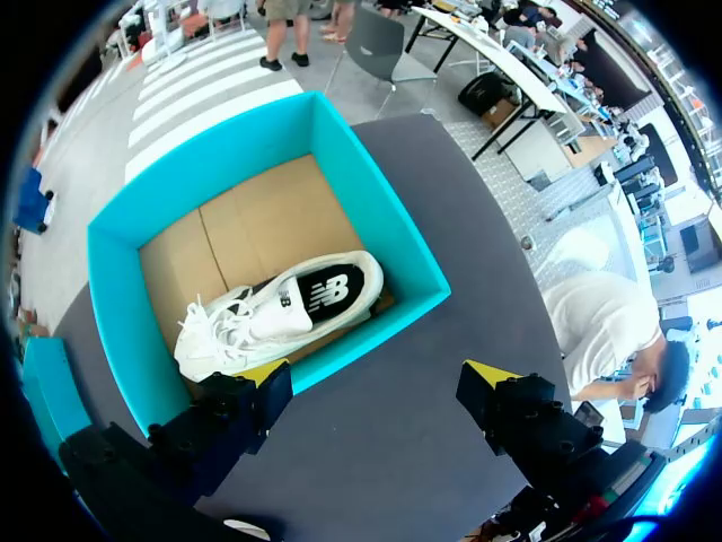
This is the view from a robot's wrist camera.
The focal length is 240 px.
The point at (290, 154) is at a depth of 325 mm.
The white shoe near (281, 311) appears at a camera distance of 213 mm.
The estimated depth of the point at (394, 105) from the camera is 1426 mm.
